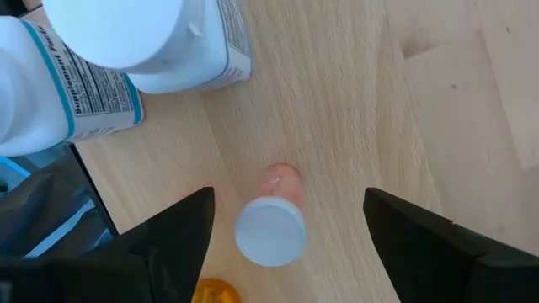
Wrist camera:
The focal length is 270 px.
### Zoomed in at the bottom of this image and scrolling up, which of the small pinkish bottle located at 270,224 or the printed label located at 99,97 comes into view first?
The small pinkish bottle

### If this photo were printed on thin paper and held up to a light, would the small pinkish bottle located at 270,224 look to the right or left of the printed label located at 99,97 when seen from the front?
Right

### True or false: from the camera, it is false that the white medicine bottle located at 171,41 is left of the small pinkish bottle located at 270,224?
False

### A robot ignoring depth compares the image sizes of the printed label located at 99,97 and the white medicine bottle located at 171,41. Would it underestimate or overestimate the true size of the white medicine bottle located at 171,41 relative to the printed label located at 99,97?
Overestimate

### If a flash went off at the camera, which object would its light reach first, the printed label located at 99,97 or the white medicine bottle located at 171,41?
The white medicine bottle

